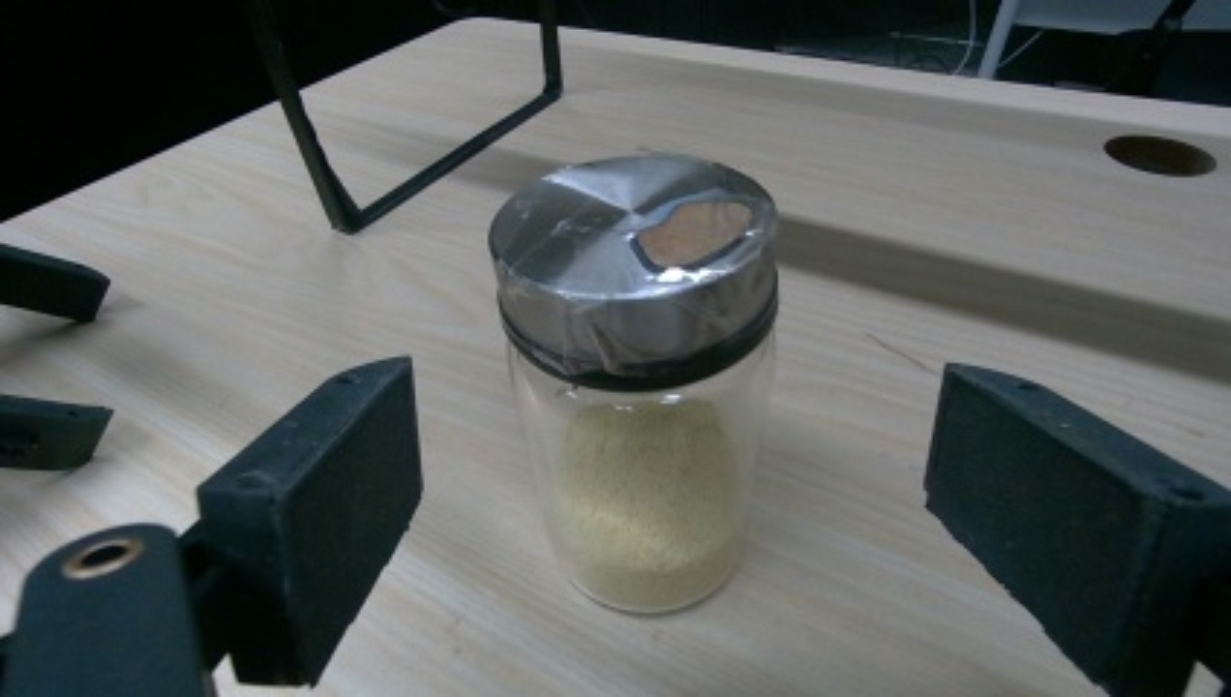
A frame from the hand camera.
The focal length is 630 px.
### Judging by the image, how wide do you think the metal shaker lid is? Give it in metres.
0.048 m.

